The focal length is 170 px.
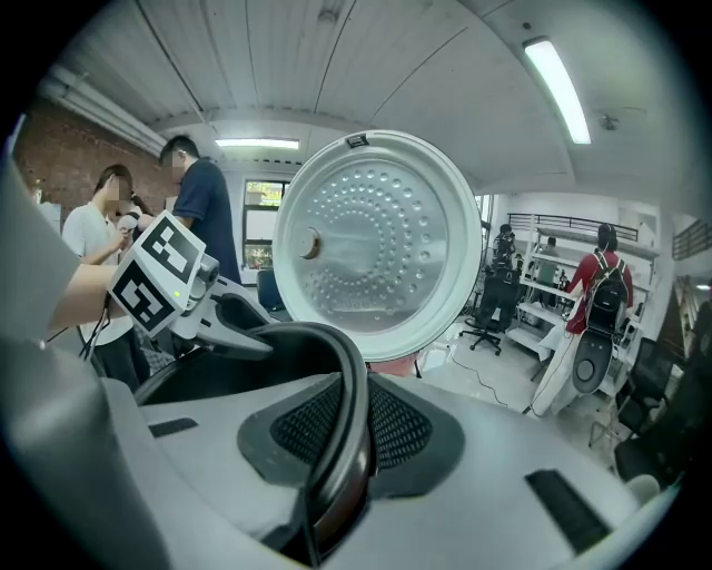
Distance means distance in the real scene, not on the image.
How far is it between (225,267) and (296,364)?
76.4cm

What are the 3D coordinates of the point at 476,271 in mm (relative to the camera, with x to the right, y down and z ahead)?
(99, -14, 121)

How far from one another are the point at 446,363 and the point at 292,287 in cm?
200.0

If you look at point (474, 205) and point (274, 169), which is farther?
point (274, 169)

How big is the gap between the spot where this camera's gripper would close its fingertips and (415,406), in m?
0.053

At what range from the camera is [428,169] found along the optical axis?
12.9cm

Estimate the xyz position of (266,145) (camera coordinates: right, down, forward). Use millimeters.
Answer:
(-1215, -1921, 1684)

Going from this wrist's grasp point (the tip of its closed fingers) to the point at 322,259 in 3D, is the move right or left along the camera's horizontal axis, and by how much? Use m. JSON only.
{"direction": "left", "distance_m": 0.039}

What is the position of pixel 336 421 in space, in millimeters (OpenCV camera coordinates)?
(-13, 81, 87)

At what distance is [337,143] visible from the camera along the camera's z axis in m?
0.166

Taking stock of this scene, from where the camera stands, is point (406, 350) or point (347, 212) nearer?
point (406, 350)

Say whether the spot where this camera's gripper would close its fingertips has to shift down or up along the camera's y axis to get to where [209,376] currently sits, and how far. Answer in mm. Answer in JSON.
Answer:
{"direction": "down", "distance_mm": 53}

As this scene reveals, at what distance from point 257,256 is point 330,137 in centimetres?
288.8

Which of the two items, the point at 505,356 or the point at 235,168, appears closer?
the point at 505,356

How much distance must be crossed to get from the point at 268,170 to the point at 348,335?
410.7cm

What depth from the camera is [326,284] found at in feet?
0.718

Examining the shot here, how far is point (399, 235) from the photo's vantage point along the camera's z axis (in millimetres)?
163

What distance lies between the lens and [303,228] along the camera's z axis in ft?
0.728

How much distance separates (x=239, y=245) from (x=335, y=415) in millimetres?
4215

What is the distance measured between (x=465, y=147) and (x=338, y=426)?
3.165 meters

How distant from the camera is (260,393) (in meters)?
0.070

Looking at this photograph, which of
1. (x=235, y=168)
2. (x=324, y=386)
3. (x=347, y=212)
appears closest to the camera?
(x=324, y=386)

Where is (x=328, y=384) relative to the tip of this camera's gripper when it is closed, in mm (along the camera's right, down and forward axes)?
(-10, 4, -16)

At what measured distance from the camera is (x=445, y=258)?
0.463ft

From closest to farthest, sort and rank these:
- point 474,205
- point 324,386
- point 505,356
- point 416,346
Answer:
point 324,386
point 474,205
point 416,346
point 505,356

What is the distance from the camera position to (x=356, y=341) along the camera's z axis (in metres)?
0.198

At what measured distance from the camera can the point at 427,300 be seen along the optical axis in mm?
155
